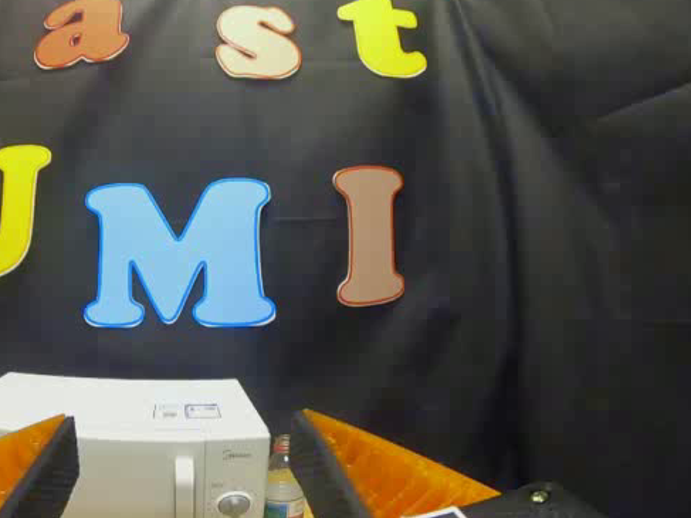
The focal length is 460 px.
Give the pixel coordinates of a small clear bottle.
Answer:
(280, 505)

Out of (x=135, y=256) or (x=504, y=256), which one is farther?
(x=504, y=256)

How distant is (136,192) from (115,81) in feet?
0.964

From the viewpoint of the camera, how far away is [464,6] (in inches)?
42.61

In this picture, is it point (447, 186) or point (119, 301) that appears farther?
point (447, 186)

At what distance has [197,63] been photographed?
2.836 ft

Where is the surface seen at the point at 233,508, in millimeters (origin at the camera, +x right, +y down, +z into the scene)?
(-102, 333, 456)

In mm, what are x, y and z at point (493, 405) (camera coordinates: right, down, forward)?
(326, 336, 891)

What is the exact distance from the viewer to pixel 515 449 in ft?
2.770

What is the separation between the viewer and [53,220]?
2.416 feet

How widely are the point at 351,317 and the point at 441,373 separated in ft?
0.792

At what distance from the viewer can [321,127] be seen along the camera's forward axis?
3.018 ft

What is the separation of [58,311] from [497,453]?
0.938m

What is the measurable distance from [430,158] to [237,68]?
0.466 metres

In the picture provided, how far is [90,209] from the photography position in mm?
760

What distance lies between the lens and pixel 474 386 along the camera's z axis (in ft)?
2.967

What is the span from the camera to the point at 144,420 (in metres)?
0.484

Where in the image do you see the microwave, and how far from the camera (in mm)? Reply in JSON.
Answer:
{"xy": [134, 466], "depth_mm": 422}
